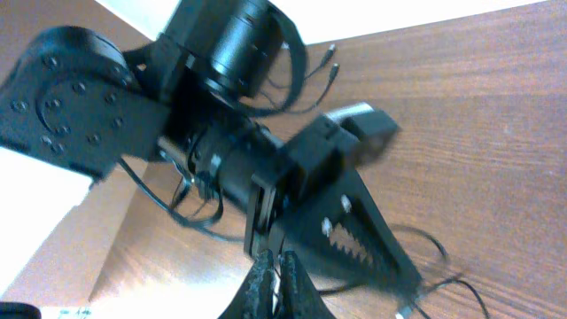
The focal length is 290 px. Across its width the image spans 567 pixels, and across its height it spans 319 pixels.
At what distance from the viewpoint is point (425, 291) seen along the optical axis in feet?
1.15

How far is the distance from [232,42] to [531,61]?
41.8 centimetres

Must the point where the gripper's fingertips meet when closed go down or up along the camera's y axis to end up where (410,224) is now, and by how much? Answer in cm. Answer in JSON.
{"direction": "down", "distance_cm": 5.4}

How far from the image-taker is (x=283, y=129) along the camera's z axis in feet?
2.00

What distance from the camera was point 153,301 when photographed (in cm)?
65.5

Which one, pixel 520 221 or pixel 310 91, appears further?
pixel 310 91

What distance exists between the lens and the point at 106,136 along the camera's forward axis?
14.6 cm

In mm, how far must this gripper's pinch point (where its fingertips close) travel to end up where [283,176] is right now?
55

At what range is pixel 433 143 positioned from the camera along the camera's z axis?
41.0 centimetres

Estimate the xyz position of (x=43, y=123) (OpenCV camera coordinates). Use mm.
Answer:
(-107, -16, 129)

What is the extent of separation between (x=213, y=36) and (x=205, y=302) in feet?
1.77

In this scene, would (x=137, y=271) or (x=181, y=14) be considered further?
(x=137, y=271)

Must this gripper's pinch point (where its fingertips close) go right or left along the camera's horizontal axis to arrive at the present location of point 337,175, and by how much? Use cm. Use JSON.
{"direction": "right", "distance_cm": 3.4}

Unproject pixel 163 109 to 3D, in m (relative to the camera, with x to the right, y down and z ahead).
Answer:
(-0.063, -0.027, 0.154)

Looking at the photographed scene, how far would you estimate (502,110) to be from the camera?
1.224 feet

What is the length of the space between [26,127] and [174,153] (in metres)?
0.07

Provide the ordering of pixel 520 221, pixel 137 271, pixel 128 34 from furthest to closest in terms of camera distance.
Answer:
1. pixel 128 34
2. pixel 137 271
3. pixel 520 221

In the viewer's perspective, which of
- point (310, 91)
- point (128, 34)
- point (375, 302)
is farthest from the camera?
point (128, 34)

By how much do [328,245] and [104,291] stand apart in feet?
2.93

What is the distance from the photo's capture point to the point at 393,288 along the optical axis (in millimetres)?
154

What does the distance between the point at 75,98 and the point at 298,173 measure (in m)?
0.11

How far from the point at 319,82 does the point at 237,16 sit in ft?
1.49

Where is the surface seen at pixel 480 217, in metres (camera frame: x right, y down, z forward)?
(0.241, 0.071, 0.344)

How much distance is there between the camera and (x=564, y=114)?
33.3 centimetres

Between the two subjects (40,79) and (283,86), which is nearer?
(40,79)

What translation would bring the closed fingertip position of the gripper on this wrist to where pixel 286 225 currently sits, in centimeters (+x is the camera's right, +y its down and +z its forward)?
(0.3, 0.0, 5.5)

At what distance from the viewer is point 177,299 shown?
612 millimetres
